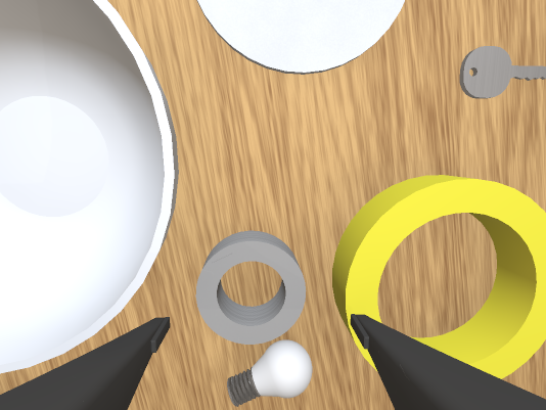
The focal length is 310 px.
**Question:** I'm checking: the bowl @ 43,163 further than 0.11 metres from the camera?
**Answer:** Yes

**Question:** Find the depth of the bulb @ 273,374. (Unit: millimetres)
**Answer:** 149 millimetres

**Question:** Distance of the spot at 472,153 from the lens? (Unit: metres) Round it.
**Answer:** 0.16 metres

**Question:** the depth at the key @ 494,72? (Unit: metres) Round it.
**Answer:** 0.15 metres

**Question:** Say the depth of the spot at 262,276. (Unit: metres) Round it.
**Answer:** 0.16 metres

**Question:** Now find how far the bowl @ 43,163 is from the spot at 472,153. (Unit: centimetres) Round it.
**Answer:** 21 centimetres

